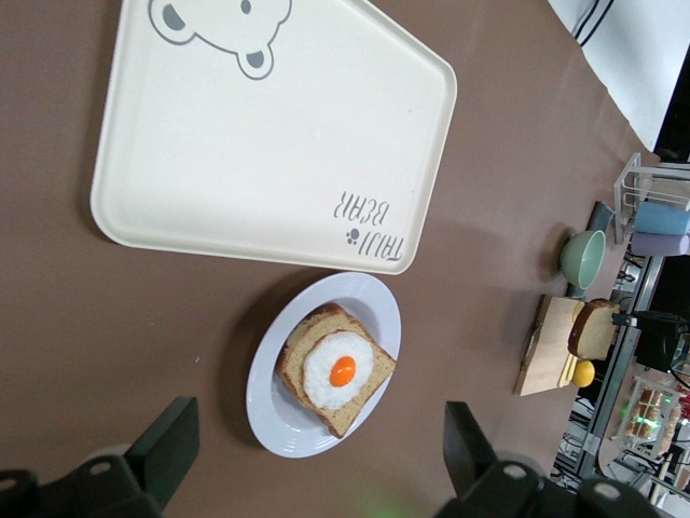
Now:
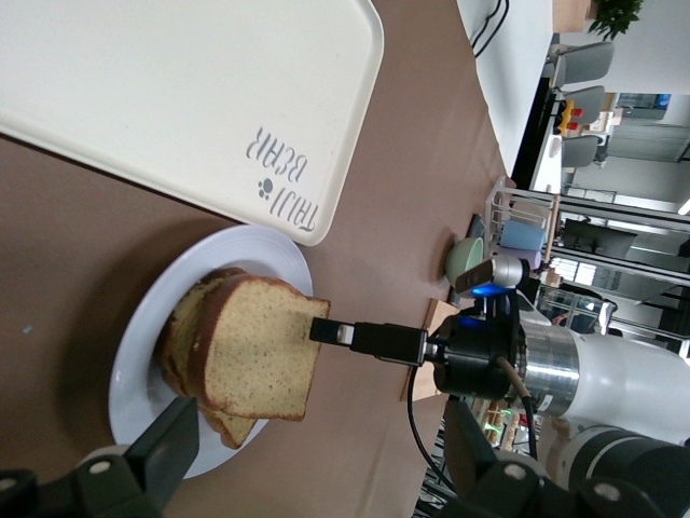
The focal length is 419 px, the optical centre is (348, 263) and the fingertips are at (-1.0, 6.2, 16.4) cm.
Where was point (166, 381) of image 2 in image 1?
[286, 388]
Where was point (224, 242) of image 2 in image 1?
[320, 289]
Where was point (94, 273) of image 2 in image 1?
[232, 320]
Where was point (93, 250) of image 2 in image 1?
[230, 306]
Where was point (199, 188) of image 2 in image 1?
[299, 250]
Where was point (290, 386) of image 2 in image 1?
[366, 397]
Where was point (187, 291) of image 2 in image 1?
[295, 326]
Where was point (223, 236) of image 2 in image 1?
[317, 287]
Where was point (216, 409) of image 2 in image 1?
[320, 410]
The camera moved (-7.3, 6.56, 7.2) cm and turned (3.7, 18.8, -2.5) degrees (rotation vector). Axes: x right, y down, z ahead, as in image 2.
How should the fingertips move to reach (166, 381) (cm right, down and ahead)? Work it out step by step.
In image 1: (286, 388)
Lens distortion: small
Corrected for the turn = (286, 388) rotated by (-3.7, -18.8, 2.5) degrees = (122, 428)
Shift in y = 428 - 381 = 47 px
Pixels from centre = 428 - 263 = 165 px
Depth = (focal length * move down - pixels from centre * move ahead) / shift = (419 * 6.56 - 165 * 7.2) / 47 = (2748.64 - 1188) / 47 = 1560.64 / 47 = 33.2 cm
Right of the camera = (x - centre x) * depth / focal length = (166 - 348) * 33.2 / 419 = -14.4 cm
Down from the camera = (y - centre y) * depth / focal length = (381 - 263) * 33.2 / 419 = 9.3 cm
From the fingertips = (right, down, depth) - fingertips = (-14.4, 9.3, 33.2) - (-1.0, 6.2, 16.4) = (-13.4, 3.1, 16.8) cm
Between the fingers? no
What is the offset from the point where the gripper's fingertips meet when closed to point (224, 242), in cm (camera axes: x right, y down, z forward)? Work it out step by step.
In image 1: (320, 289)
Lens distortion: small
Corrected for the turn = (320, 289) rotated by (-3.7, -18.8, 2.5) degrees = (171, 315)
Shift in y = 315 - 242 = 73 px
Pixels from centre = 315 - 263 = 52 px
Depth = (focal length * move down - pixels from centre * move ahead) / shift = (419 * 6.56 - 52 * 7.2) / 73 = (2748.64 - 374.4) / 73 = 2374.24 / 73 = 32.5 cm
Right of the camera = (x - centre x) * depth / focal length = (224 - 348) * 32.5 / 419 = -9.6 cm
Down from the camera = (y - centre y) * depth / focal length = (242 - 263) * 32.5 / 419 = -1.6 cm
From the fingertips = (right, down, depth) - fingertips = (-9.6, -1.6, 32.5) - (-1.0, 6.2, 16.4) = (-8.6, -7.8, 16.1) cm
Between the fingers? no
